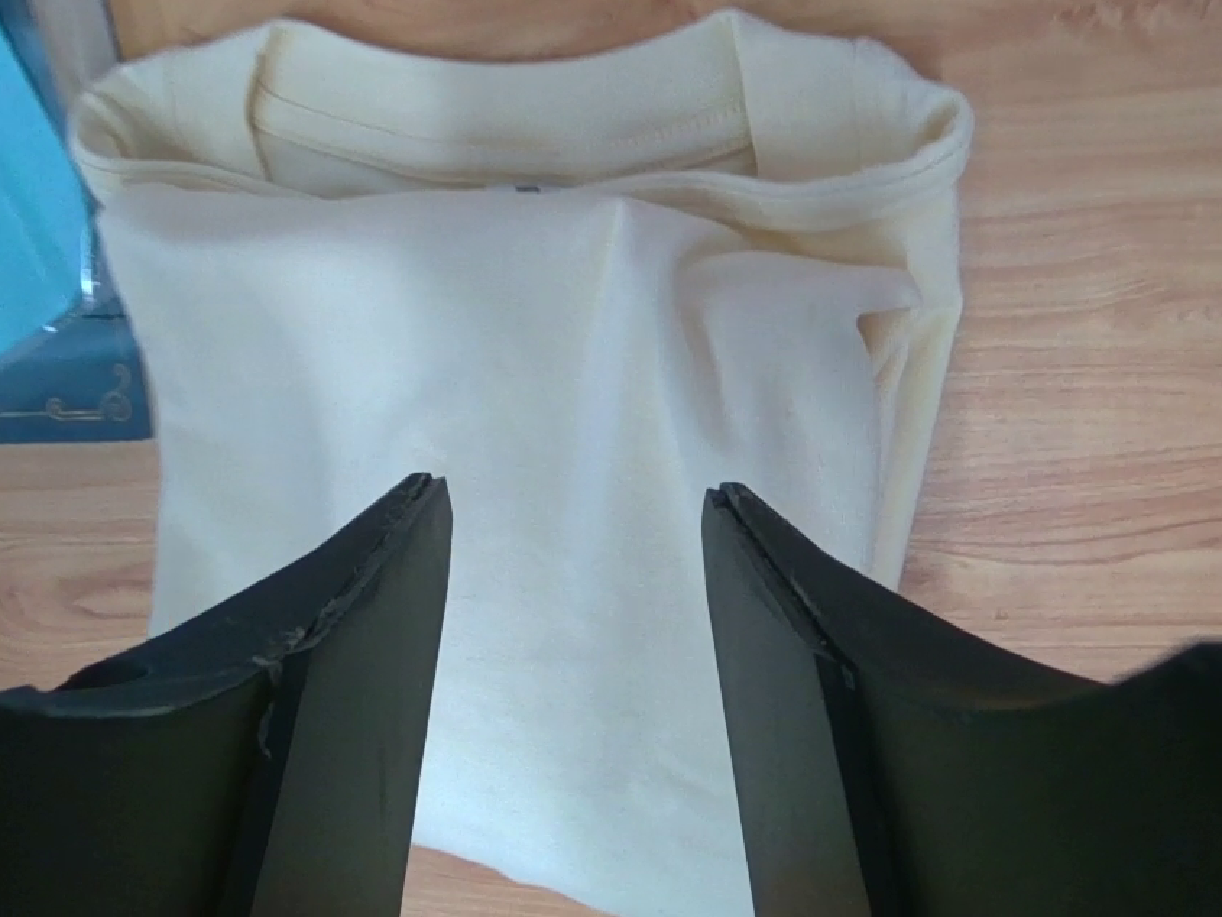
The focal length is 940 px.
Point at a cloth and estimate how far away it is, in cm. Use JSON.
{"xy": [615, 333], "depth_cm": 21.0}
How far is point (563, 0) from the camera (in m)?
0.233
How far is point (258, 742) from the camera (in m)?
0.069
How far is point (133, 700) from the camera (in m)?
0.065
